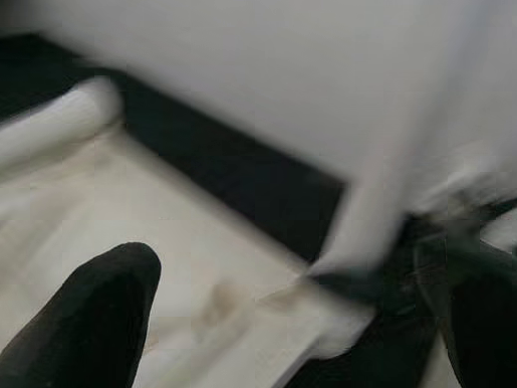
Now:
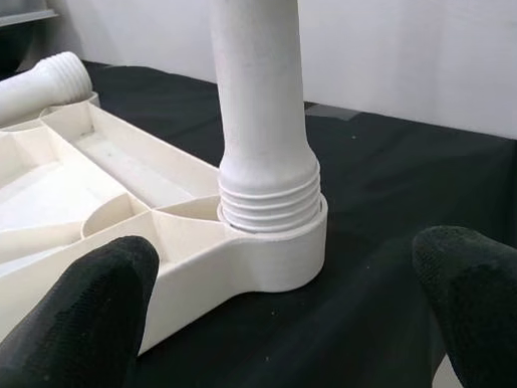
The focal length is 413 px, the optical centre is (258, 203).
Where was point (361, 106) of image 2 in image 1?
[309, 144]
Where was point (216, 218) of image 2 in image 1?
[266, 306]
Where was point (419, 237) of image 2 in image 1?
on the gripper
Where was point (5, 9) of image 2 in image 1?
out of view
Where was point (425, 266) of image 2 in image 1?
on the gripper
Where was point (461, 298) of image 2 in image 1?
on the gripper
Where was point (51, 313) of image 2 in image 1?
on the gripper
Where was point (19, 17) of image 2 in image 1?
out of view
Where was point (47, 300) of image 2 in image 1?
on the gripper
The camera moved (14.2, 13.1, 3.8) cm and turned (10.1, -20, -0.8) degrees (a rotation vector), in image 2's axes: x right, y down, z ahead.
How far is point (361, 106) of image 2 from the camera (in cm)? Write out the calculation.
Same point in image 1: (309, 144)
Lens distortion: small
With the camera's turn undone = (309, 144) rotated by (-10.1, 20, 0.8) degrees = (468, 217)
Disparity in y = 217 - 106 = 111 px
Pixels from centre = 217 - 203 = 14 px
Depth = (focal length · move down - pixels from centre · move ahead) / disparity = (413 · 13.1 - 14 · 3.8) / 111 = (5410.3 - 53.2) / 111 = 5357.1 / 111 = 48.3 cm
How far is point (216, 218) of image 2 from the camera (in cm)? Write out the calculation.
Same point in image 1: (266, 306)
Lens distortion: small
With the camera's turn undone = (266, 306) rotated by (-10.1, 20, 0.8) degrees = (421, 401)
Disparity in x = 421 - 216 = 205 px
Pixels from centre = 421 - 258 = 163 px
Depth = (focal length · move right - pixels from centre · move ahead) / disparity = (413 · 14.2 - 163 · 3.8) / 205 = (5864.6 - 619.4) / 205 = 5245.2 / 205 = 25.6 cm
